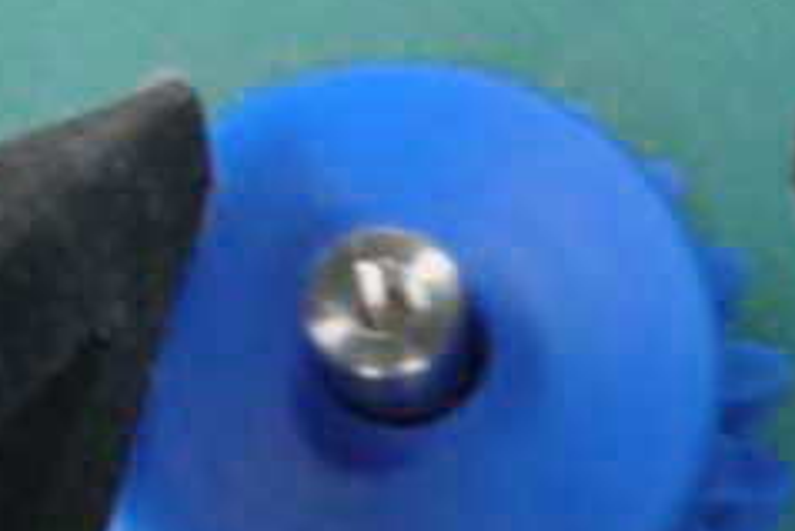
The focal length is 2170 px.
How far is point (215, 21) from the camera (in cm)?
23.4
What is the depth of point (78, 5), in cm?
23.4
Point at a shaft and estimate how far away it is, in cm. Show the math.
Position in the image: (385, 302)
Edges: (390, 228), (390, 422)
Span in the image = 422 − 228 = 194 px
True span ≈ 1.5 cm
Distance = focal length × true span ÷ span in the image = 2170 × 1.5 ÷ 194 = 16.8 cm
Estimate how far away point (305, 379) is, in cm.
16.6
